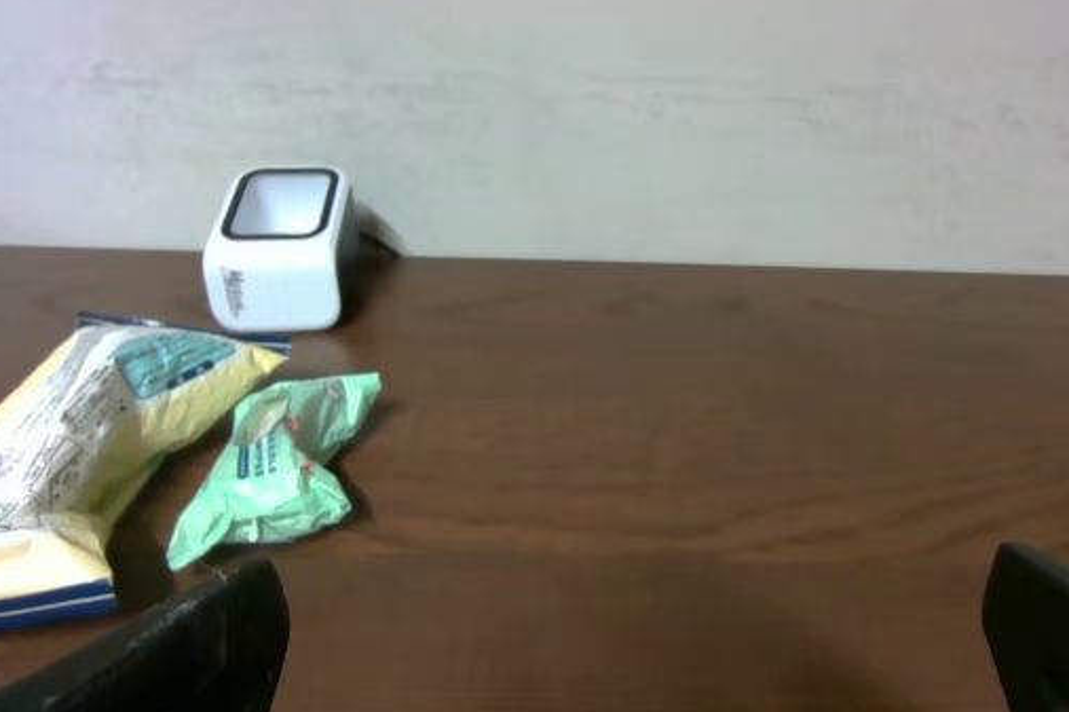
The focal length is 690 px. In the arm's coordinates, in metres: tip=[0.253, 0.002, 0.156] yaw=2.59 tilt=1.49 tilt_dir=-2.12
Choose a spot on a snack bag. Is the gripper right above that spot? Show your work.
Snack bag: at (60, 476)
Where the gripper would land: below the picture
Gap right in the picture ≈ -0.232 m
Gap up in the picture ≈ 0.153 m
Picture right, in the arm's axes = (cos(yaw), sin(yaw)) = (cos(2.59), sin(2.59)) = (-0.852, 0.524)
Picture up, in the arm's axes = (-sin(yaw), cos(yaw)) = (-0.524, -0.852)
Move = gap right · picture right + gap up · picture up = -0.232 · (-0.852, 0.524) + 0.153 · (-0.524, -0.852) = (0.117, -0.252) m
New position = tip + move = (0.253, 0.002) + (0.117, -0.252) = (0.370, -0.250) m
Distance to move = √(0.117² + (-0.252)²) = 0.278 m
Lined up (within 0.02 m)? 0.278 ≥ 0.02, so no
